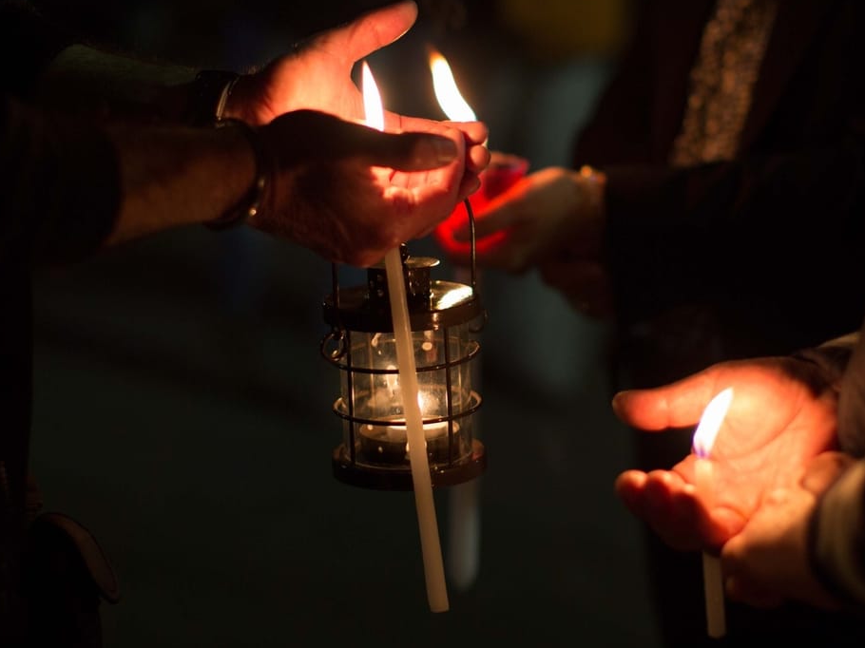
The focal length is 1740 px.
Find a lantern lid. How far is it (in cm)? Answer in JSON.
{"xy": [417, 300], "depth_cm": 118.2}
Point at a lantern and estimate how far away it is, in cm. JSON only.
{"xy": [382, 375], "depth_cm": 132.6}
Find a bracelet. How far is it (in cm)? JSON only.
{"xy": [254, 189], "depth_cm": 116.6}
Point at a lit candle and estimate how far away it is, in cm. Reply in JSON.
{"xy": [408, 387], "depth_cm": 112.3}
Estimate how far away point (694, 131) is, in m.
1.84
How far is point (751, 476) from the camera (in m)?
1.16
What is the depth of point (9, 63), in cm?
136.6
